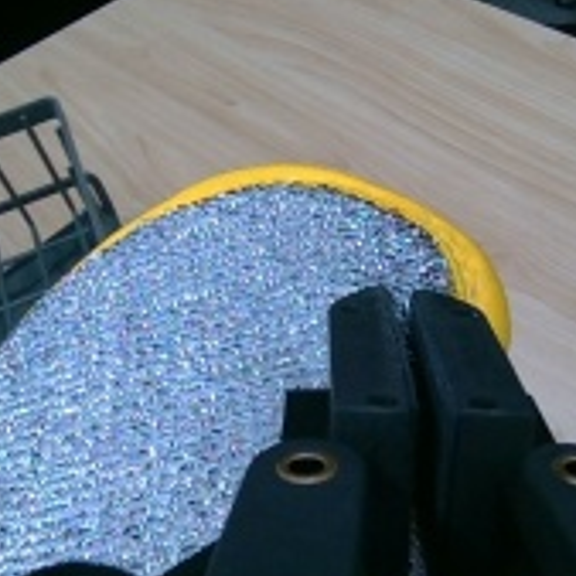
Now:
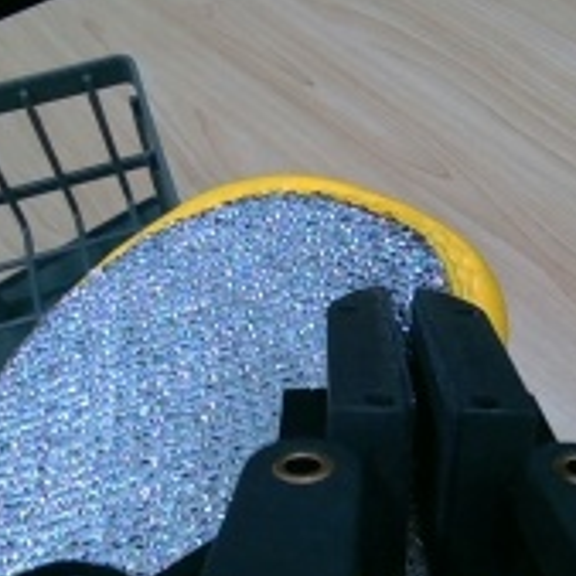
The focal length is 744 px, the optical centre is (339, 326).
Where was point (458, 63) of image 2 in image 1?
[357, 71]
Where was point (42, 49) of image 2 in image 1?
[6, 100]
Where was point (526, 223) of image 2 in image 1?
[411, 197]
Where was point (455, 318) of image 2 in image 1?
on the gripper
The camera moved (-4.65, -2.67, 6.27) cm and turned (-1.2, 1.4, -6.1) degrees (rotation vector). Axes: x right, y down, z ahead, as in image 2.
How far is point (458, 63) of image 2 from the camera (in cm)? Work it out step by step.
Same point in image 1: (357, 71)
Lens distortion: small
With the camera's turn undone = (357, 71) rotated by (1.2, -1.4, 6.1) degrees = (367, 56)
Shift in x = 367 − 458 = -91 px
Pixels from centre = 367 − 339 = 28 px
Depth = (focal length × move right − pixels from centre × move ahead) / shift = (744 × (-4.65) − 28 × 6.27) / (-91) = (-3459.6 − 175.56) / (-91) = -3635.16 / (-91) = 39.9 cm
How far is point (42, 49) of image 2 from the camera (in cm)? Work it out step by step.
Same point in image 1: (6, 100)
Lens distortion: small
With the camera's turn undone = (6, 100) rotated by (1.2, -1.4, 6.1) degrees = (9, 44)
Shift in x = 9 − 42 = -33 px
Pixels from centre = 9 − 339 = -330 px
Depth = (focal length × move right − pixels from centre × move ahead) / shift = (744 × (-4.65) − (-330) × 6.27) / (-33) = (-3459.6 − (-2069.1)) / (-33) = -1390.5 / (-33) = 42.1 cm
